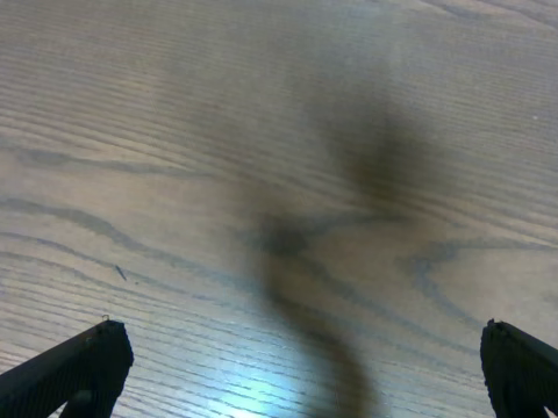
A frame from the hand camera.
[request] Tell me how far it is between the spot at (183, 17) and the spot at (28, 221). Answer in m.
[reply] ~0.205 m
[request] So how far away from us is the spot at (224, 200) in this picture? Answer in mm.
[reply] ~279 mm
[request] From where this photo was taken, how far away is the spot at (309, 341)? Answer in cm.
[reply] ~24.9 cm
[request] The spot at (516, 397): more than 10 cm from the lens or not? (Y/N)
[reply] N
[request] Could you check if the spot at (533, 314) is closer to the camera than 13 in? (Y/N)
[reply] Y
